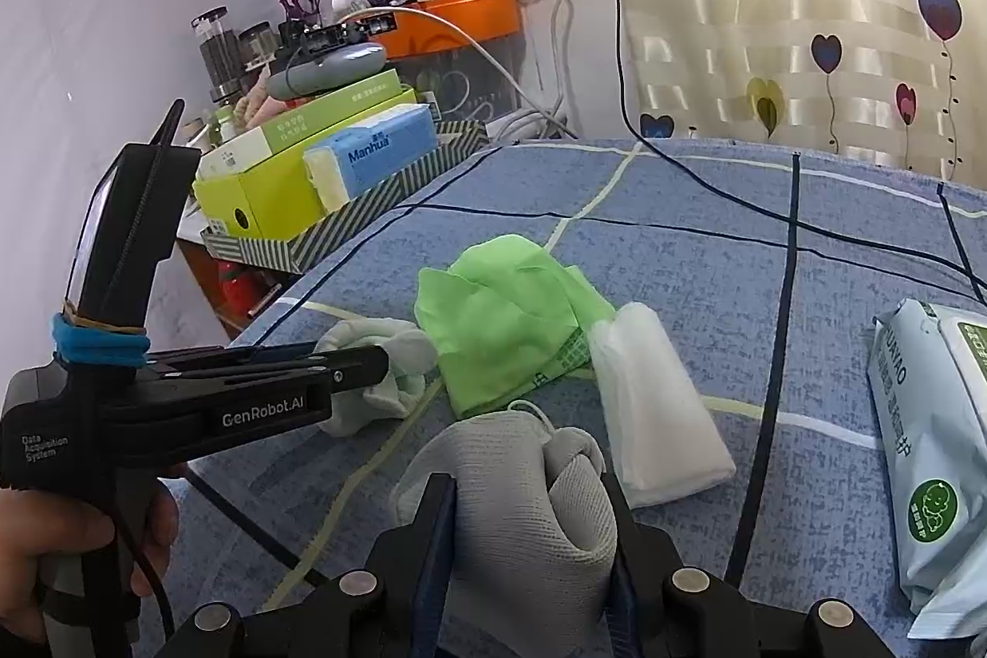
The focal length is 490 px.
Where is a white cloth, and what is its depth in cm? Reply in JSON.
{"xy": [669, 448], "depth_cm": 19.1}
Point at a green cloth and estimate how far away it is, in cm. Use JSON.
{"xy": [509, 318], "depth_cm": 24.2}
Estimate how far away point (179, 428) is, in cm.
11.8
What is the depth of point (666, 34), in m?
0.445
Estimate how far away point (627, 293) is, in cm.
29.6
